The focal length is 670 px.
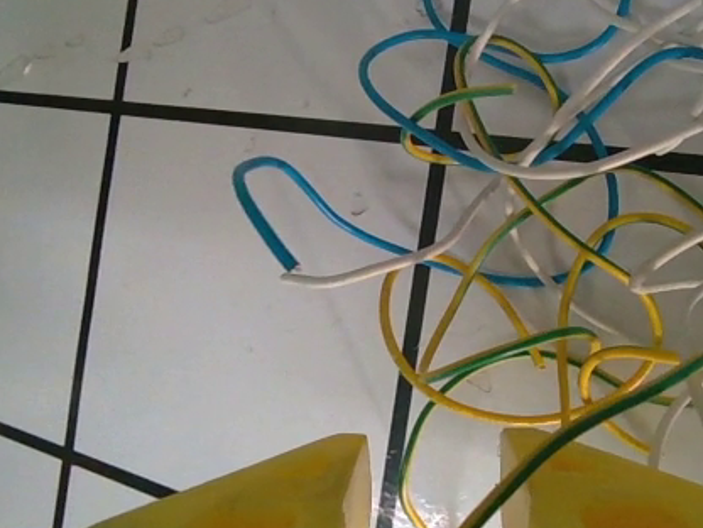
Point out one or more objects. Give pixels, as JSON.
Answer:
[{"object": "yellow-green wire", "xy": [501, 495]}]

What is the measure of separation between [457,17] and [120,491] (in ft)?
0.499

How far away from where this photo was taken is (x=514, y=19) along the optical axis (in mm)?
138

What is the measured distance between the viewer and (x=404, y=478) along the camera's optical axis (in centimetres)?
15.1

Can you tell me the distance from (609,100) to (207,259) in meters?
0.107

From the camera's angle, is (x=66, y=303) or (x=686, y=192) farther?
(x=66, y=303)

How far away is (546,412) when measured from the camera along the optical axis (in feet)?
0.445

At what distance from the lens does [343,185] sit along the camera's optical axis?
0.159 m

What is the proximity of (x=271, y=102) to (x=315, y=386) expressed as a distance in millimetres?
71

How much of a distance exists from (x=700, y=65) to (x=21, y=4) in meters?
0.198

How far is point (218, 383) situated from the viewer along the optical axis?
17.6 centimetres

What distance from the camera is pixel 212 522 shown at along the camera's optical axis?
73 millimetres

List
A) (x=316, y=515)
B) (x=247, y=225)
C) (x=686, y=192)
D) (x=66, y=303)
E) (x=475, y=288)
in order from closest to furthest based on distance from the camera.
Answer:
(x=316, y=515) → (x=686, y=192) → (x=475, y=288) → (x=247, y=225) → (x=66, y=303)

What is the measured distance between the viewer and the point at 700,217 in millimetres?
121

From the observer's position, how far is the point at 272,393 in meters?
0.168

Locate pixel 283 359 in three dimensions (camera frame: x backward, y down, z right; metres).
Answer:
(-0.167, 0.023, -0.016)

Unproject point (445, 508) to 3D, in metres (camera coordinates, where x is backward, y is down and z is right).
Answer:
(-0.147, 0.053, 0.021)

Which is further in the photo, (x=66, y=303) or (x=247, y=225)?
(x=66, y=303)
